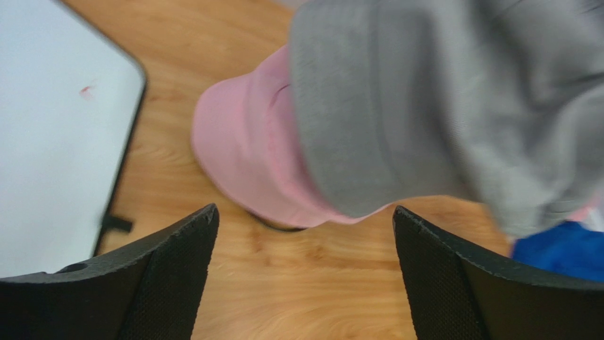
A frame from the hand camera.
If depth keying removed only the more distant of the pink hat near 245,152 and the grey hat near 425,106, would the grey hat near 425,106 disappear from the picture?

No

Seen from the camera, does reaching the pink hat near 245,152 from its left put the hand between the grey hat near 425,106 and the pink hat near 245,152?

No

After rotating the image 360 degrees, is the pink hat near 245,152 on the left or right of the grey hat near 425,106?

Left

